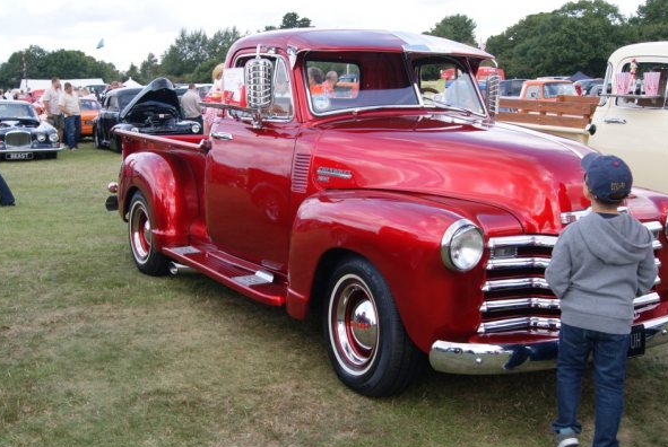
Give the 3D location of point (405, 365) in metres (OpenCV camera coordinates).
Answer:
(0.37, 0.73, 4.04)

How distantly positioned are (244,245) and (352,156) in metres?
1.32

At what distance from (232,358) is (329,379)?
27.5 inches

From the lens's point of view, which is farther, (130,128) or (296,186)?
(130,128)

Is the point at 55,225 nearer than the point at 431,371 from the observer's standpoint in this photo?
No

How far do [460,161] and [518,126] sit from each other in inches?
47.5

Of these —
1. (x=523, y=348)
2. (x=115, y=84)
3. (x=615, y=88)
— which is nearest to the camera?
(x=523, y=348)

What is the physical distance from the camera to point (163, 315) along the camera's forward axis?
5.76 metres

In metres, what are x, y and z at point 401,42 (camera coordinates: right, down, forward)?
(0.45, -1.21, 5.25)

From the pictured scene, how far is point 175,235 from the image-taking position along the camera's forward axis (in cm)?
633

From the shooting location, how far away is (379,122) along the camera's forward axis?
490 centimetres

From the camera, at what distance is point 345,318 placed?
4463 mm

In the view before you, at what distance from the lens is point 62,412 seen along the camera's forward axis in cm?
404

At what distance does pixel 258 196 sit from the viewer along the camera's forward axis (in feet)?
17.2

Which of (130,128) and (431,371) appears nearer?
(431,371)

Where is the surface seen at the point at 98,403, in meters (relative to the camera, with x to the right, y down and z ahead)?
(-1.27, 0.97, 4.16)

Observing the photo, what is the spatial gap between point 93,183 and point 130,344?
345 inches

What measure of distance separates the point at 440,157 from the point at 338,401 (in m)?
1.45

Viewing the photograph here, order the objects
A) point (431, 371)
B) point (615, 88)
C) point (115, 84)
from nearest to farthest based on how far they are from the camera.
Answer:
point (431, 371), point (615, 88), point (115, 84)

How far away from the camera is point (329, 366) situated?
4816 mm

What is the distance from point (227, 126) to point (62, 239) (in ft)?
11.7

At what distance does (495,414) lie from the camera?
13.5 feet

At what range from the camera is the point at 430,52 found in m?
5.29
